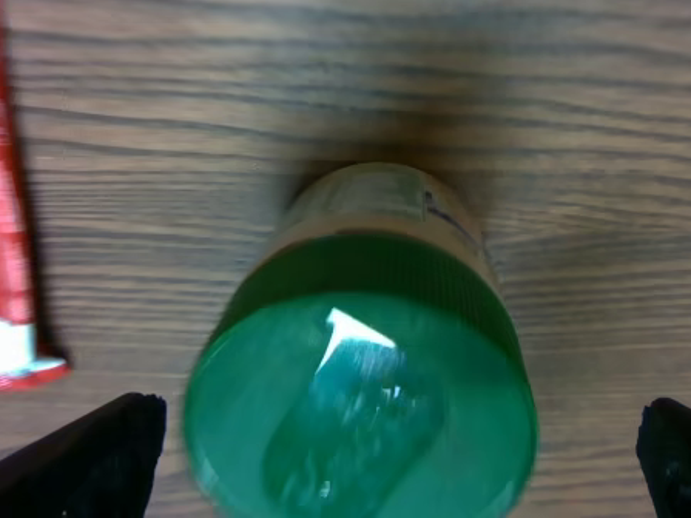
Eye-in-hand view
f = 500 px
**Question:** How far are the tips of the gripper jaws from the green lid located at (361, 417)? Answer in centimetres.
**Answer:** 1.2 centimetres.

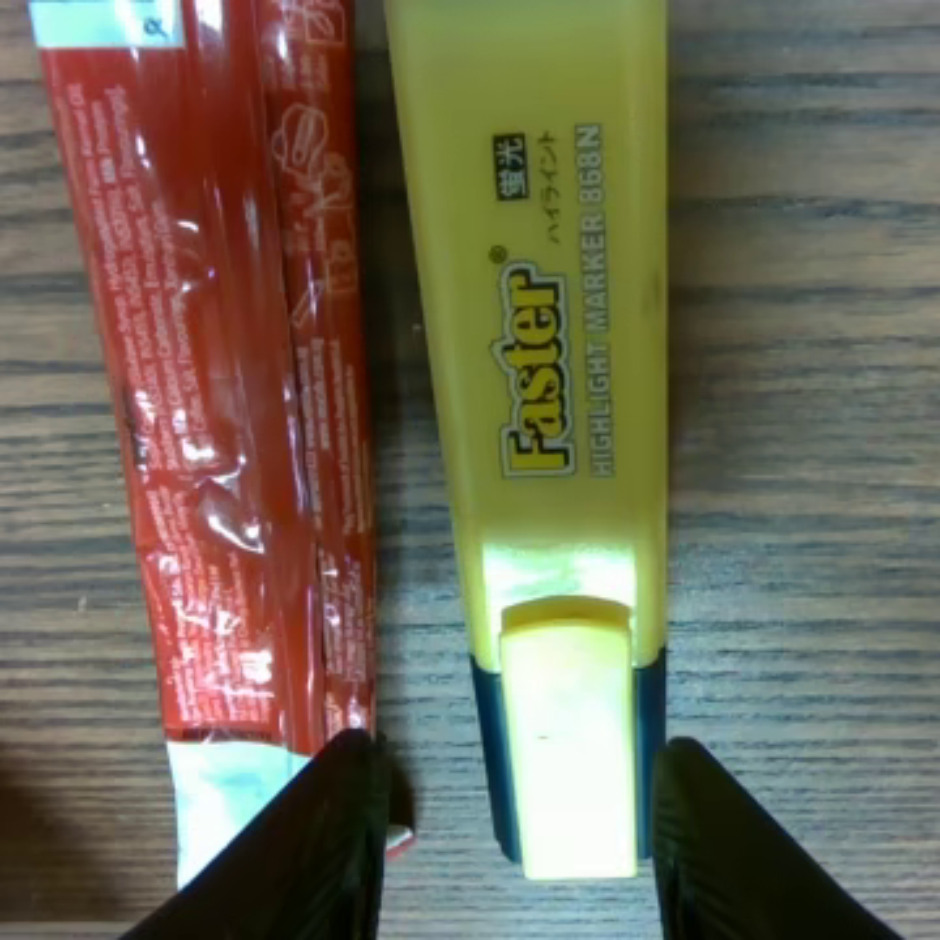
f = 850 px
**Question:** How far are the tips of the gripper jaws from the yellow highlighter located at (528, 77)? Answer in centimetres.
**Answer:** 7.2 centimetres.

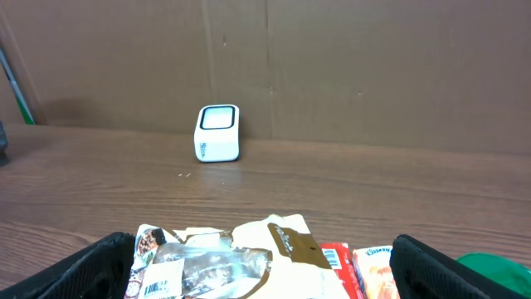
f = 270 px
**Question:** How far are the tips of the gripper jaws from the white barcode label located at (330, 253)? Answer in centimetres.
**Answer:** 25.3 centimetres.

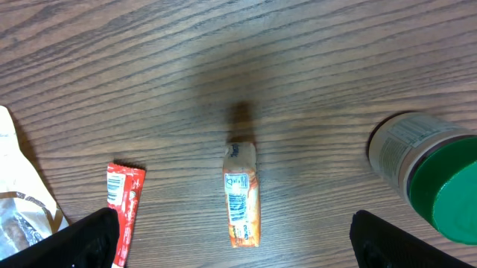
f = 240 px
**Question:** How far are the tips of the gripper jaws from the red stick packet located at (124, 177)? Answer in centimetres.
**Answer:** 16.9 centimetres.

